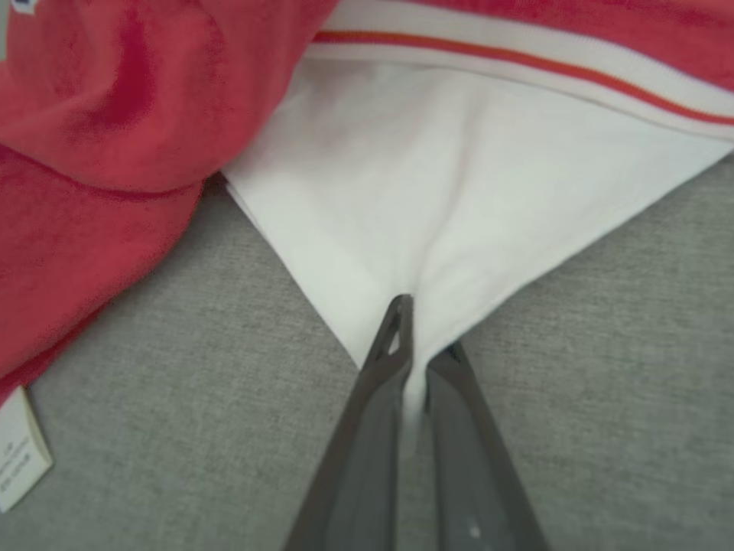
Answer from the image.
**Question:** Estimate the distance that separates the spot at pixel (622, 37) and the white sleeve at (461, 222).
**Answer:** About 7.2 centimeters

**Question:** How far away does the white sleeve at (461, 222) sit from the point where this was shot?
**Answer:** About 10.2 centimeters

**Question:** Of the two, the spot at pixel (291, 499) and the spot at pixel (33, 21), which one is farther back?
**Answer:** The spot at pixel (33, 21)

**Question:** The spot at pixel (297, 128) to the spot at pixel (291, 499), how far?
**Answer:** About 10.9 centimeters

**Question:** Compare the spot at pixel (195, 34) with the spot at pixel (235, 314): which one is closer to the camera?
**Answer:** The spot at pixel (195, 34)

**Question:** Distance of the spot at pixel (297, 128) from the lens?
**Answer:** About 12.6 centimeters

